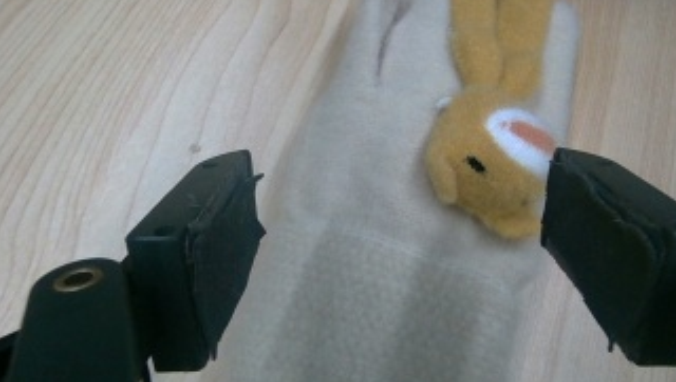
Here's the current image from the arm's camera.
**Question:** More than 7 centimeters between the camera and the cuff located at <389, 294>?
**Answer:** Yes

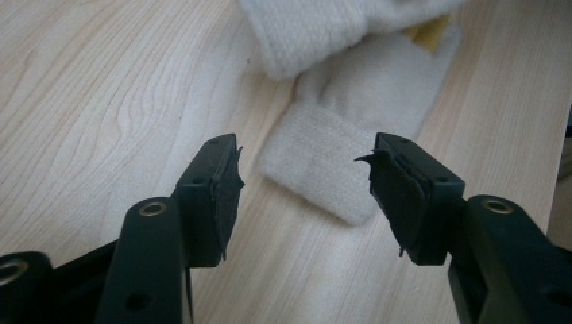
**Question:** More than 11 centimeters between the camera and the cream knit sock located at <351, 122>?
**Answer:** Yes

